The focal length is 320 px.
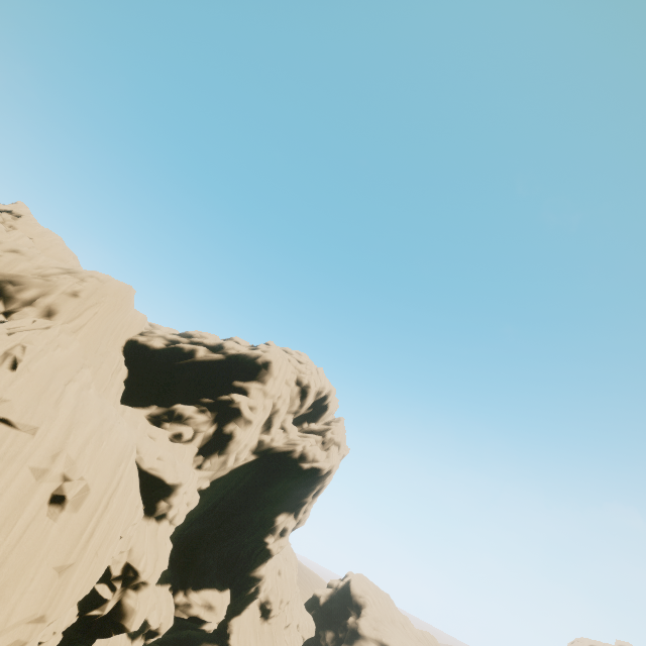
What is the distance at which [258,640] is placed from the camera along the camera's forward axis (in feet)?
137

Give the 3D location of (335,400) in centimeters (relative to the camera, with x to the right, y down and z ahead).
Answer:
(190, 1165, 4872)

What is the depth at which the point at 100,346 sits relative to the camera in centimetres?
2727

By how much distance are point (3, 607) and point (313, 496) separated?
3699cm

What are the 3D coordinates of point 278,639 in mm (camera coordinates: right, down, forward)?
(-6119, 43106, 44000)

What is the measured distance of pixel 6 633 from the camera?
12.2m

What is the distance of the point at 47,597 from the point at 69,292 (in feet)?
61.1

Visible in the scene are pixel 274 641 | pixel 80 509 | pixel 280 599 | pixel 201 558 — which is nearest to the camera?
pixel 80 509

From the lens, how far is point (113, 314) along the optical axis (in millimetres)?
27344

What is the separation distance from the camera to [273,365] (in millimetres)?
36469

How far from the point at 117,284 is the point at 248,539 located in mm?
33488

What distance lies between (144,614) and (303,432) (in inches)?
952

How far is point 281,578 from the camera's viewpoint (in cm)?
5012

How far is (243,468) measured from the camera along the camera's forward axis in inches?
1406

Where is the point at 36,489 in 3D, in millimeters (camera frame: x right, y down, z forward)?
(-12680, 7358, 14312)

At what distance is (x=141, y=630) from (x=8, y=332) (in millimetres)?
27792

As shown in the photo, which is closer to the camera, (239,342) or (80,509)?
(80,509)

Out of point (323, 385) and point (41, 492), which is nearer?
point (41, 492)

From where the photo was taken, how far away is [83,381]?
20.5 meters

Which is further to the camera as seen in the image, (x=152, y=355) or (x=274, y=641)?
(x=274, y=641)

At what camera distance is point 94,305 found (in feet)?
80.5

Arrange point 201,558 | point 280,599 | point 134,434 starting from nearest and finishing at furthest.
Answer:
point 134,434 < point 201,558 < point 280,599

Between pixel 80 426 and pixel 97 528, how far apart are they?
5071mm
